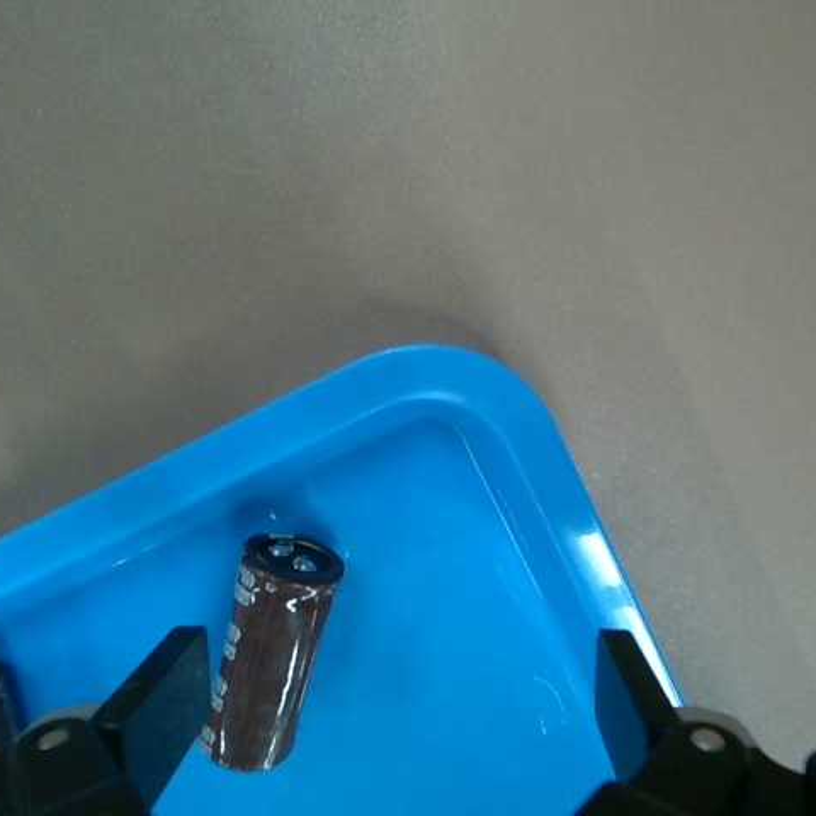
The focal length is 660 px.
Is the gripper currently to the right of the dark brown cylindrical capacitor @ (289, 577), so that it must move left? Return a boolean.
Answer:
true
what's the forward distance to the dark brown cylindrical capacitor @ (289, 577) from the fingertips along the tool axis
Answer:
The approach-axis offset between the TCP and the dark brown cylindrical capacitor @ (289, 577) is 0.010 metres.
